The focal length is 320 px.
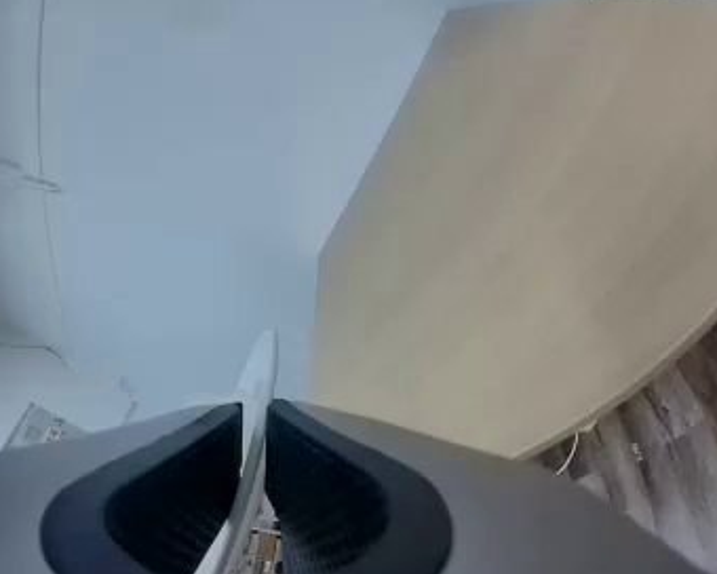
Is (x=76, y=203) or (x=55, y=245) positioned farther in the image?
(x=55, y=245)

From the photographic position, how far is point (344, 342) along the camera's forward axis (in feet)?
2.585

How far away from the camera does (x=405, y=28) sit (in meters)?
0.801

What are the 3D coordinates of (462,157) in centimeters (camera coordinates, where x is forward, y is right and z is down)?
(57.3, 20.0, -23.1)

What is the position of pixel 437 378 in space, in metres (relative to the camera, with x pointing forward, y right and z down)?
(0.466, 0.115, 0.130)

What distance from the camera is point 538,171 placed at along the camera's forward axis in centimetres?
40.3

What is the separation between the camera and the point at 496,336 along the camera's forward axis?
400 mm

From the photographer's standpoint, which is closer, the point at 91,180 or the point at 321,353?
the point at 321,353

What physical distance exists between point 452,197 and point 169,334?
1.787 m

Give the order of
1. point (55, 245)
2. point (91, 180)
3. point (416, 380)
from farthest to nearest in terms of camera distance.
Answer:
point (55, 245), point (91, 180), point (416, 380)

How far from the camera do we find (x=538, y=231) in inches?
15.16

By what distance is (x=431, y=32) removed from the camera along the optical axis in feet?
2.669

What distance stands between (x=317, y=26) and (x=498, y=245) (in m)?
0.838

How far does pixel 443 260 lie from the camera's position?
1.791ft

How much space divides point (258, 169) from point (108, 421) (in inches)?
98.54

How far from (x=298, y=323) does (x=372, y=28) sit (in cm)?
132.3

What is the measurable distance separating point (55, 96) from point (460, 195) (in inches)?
58.48

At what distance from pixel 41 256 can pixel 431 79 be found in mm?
2162

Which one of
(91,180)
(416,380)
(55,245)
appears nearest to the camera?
(416,380)

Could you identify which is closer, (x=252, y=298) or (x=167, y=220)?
(x=167, y=220)

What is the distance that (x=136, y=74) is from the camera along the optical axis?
779 mm

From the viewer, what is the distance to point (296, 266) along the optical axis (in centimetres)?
137.9

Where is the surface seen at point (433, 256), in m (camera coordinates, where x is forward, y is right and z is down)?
(0.578, 0.133, -0.052)
